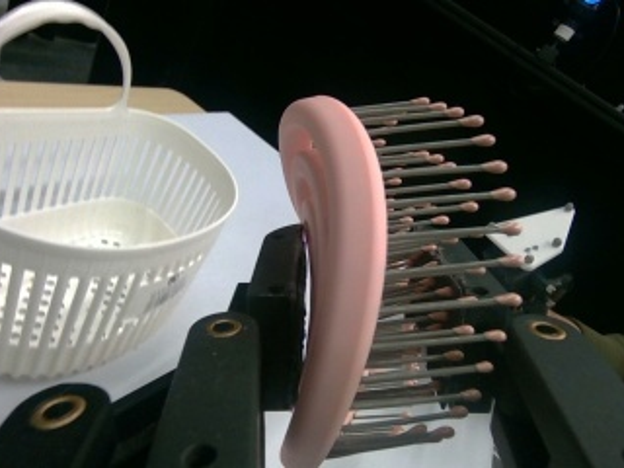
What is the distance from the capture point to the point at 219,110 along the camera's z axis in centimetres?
159.0

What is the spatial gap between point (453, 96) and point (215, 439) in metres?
1.308

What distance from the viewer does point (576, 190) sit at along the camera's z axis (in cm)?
112.9

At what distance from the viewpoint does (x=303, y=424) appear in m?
0.068

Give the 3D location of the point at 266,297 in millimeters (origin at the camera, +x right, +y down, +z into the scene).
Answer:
(-8, 12, 78)

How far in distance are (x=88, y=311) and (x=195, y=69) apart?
1.532 m

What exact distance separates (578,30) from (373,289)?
129.9cm

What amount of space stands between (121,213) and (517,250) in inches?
11.74

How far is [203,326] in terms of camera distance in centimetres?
7.1

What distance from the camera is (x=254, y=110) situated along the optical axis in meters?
1.515

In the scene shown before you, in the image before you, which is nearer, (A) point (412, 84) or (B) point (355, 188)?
(B) point (355, 188)

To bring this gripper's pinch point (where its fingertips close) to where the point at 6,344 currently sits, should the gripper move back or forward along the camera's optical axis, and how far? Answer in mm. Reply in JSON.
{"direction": "forward", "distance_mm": 82}

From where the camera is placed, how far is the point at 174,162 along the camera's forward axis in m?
0.303

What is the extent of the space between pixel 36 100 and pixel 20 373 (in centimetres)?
34.5

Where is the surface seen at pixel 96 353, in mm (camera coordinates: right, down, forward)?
(-115, 64, 228)

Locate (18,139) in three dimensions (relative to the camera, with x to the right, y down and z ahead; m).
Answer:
(-0.156, -0.050, 0.227)

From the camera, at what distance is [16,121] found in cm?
21.9

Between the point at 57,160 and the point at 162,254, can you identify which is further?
the point at 57,160

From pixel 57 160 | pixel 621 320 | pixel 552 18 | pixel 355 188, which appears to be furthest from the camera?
pixel 621 320

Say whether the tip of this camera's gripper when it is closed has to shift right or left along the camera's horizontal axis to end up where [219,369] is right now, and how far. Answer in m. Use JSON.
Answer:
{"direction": "left", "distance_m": 0.026}

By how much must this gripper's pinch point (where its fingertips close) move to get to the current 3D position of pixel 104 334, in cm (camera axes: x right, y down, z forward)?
(-11.9, 4.4, 10.7)

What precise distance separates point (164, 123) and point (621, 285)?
128.5cm

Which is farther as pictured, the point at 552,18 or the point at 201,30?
the point at 201,30

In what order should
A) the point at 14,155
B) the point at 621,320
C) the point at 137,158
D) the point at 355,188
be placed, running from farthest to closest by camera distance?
1. the point at 621,320
2. the point at 137,158
3. the point at 14,155
4. the point at 355,188

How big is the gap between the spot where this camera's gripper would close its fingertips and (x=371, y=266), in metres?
0.051

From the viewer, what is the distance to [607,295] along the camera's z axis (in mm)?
1154

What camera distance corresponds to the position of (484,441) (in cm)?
36.3
